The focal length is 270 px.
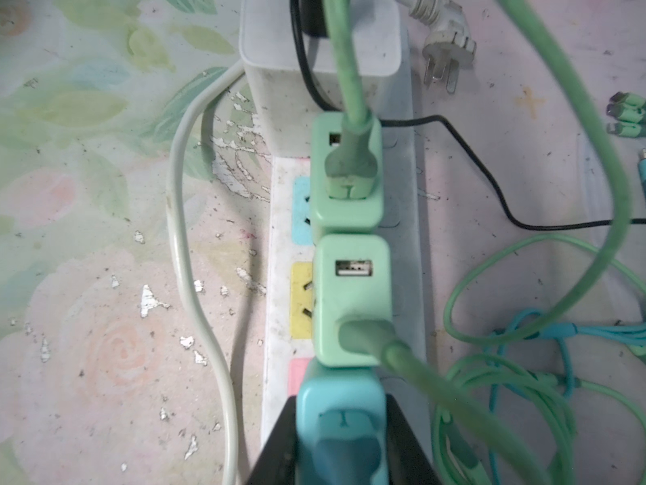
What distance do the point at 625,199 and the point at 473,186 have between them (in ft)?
0.33

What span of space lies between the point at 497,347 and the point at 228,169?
0.19m

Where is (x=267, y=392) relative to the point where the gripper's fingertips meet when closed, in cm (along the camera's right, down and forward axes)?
(-2.9, 1.0, 3.1)

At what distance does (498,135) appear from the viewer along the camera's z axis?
7.35 inches

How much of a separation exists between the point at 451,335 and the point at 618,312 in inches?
4.51

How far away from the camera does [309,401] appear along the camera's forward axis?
0.07 metres

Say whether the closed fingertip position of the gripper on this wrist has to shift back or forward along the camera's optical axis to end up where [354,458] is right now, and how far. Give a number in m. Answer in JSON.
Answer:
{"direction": "back", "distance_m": 0.029}

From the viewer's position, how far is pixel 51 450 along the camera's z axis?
142 millimetres

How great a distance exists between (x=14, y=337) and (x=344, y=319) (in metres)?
0.19

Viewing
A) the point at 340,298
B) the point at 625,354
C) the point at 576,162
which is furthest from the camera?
the point at 576,162

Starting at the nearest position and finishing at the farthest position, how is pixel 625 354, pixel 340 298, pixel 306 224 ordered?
pixel 340 298 < pixel 306 224 < pixel 625 354

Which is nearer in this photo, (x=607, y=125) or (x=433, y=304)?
(x=433, y=304)

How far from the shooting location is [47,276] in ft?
0.52

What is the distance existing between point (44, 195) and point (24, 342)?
7.7 cm

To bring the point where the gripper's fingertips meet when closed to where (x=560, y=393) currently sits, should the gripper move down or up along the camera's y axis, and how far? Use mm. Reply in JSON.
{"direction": "down", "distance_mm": 29}

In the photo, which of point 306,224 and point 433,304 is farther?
point 433,304

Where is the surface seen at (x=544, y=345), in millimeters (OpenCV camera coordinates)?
(136, 59, 158)

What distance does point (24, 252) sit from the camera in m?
0.16

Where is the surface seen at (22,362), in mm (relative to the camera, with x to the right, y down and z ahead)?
(-157, 59, 150)

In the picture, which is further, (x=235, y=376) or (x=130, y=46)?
(x=130, y=46)

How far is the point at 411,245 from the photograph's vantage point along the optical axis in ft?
0.45

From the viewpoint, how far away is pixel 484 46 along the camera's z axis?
201 millimetres

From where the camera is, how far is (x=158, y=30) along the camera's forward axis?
0.19 metres

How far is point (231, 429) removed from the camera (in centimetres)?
14.3

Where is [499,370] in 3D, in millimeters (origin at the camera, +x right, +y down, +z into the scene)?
(98, 66, 144)

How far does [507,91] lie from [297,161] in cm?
16.8

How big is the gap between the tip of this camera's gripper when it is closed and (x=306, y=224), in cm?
7.5
